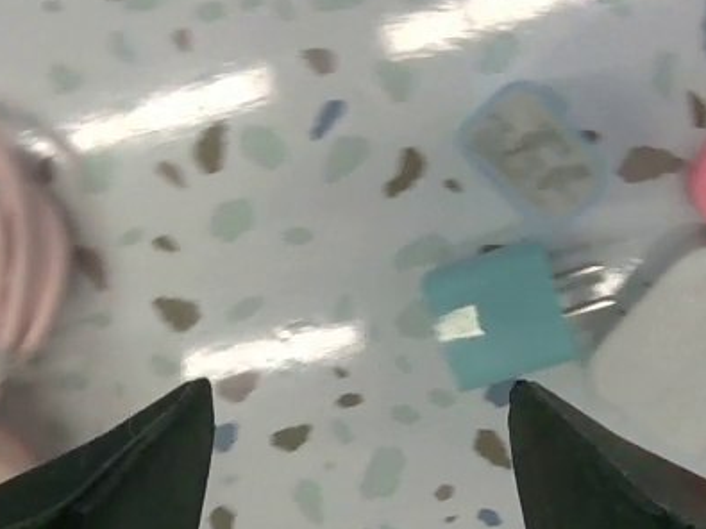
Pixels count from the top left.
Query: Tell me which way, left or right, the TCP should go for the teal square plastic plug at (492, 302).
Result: For the teal square plastic plug at (492, 302), it's right.
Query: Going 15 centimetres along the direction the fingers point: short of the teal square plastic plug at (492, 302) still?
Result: No
